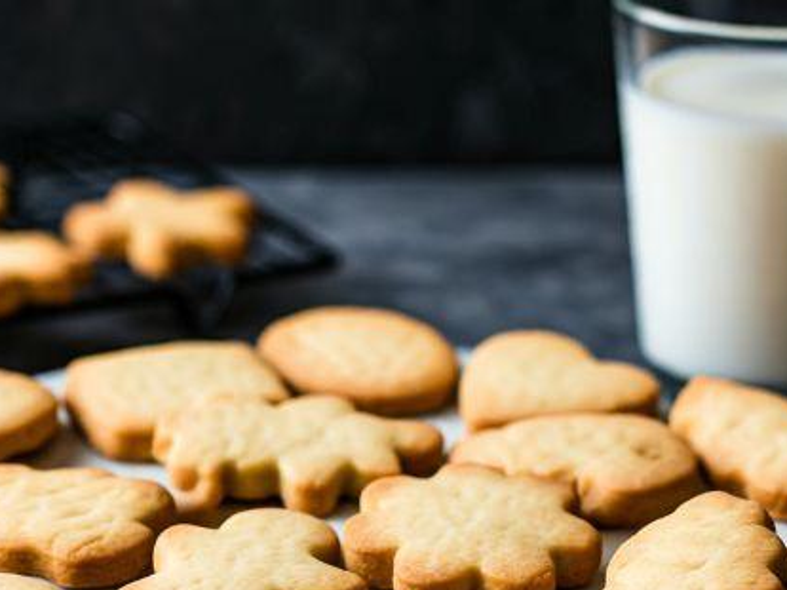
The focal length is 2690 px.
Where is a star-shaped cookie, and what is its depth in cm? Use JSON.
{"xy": [289, 450], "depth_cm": 64.6}
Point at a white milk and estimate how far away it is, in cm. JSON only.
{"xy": [770, 210], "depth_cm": 71.0}
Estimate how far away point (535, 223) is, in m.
0.920
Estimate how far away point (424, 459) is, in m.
0.657
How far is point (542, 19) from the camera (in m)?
0.951
